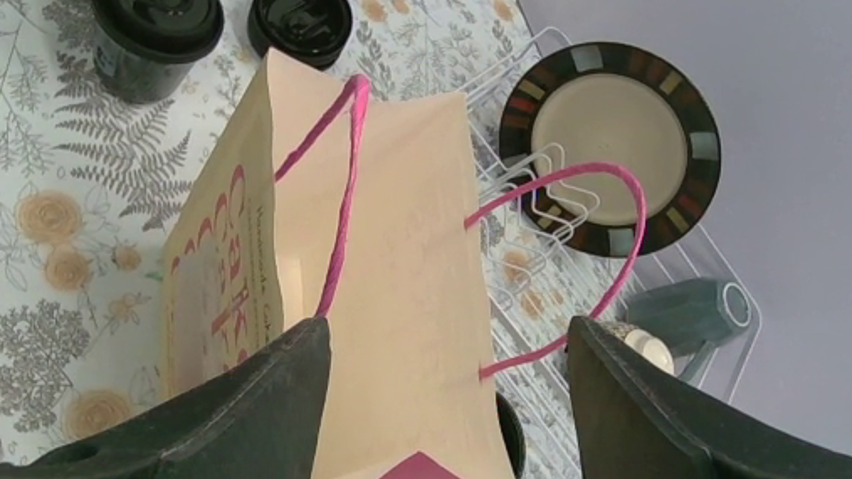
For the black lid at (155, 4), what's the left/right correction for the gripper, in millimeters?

Roughly 203 millimeters to the left for the black lid at (155, 4).

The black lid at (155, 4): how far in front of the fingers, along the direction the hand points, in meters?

It's 0.332 meters.

